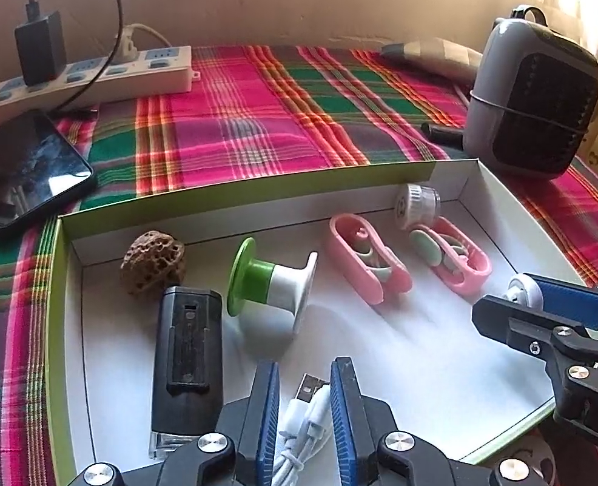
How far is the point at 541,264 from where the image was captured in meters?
0.182

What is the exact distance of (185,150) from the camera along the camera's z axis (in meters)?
0.243

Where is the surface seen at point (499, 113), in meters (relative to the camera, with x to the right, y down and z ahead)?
(0.148, -0.100, 0.239)

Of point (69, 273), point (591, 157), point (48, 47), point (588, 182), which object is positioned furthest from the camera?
point (591, 157)

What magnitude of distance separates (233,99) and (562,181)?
1.080ft

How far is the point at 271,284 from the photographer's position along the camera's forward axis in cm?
14.5

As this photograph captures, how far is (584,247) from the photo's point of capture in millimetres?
238

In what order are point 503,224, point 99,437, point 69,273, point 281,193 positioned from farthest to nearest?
point 503,224, point 281,193, point 69,273, point 99,437

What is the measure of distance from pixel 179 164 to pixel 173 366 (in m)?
0.153

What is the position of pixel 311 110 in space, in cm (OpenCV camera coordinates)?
(1.1, -11.5, 31.2)

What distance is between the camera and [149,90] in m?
0.301

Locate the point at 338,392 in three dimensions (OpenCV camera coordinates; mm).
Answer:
(11, 42, 98)

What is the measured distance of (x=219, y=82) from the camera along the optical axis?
0.339m

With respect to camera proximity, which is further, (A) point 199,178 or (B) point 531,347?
(A) point 199,178

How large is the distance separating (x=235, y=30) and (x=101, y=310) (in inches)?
16.77

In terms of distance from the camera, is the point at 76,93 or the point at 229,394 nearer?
the point at 229,394

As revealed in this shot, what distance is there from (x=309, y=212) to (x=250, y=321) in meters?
0.069

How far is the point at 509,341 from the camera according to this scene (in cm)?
13.1

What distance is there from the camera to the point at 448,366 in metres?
0.154

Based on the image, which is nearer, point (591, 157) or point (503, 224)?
point (503, 224)

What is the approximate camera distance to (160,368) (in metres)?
0.116

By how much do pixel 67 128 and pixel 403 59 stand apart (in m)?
0.393

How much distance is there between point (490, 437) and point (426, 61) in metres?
0.434
